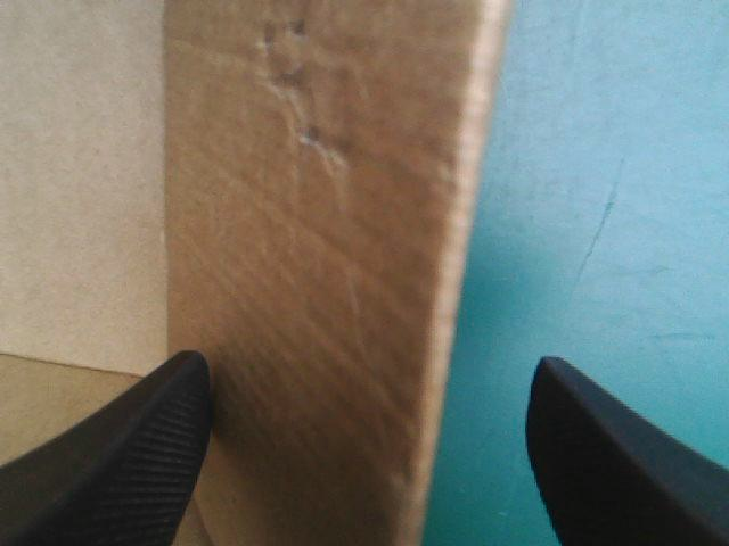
[INFO] the spot at (163, 485) z distance from camera (inches): 3.9
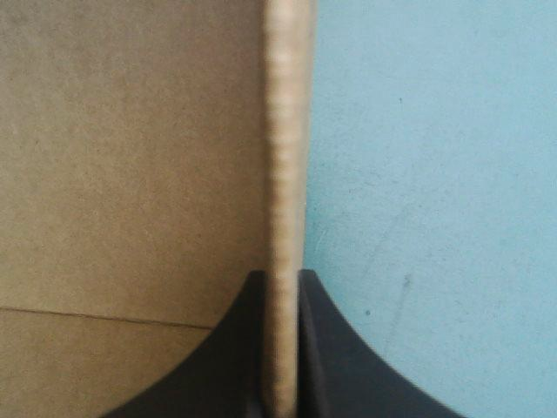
[INFO] the spot at (331, 68) z distance from camera (inches): 14.3
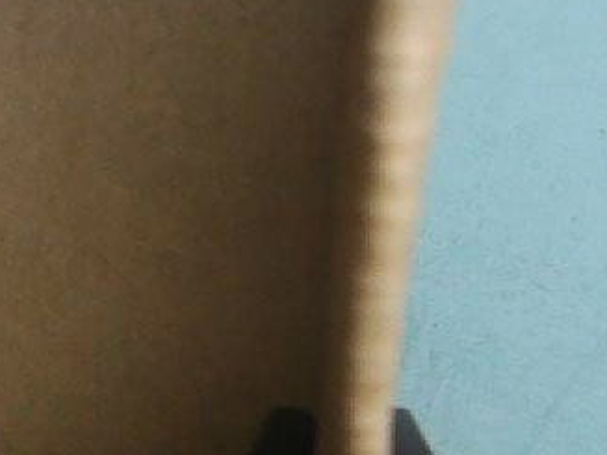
[INFO] the spot at (574, 377) z distance from camera (inches): 14.6
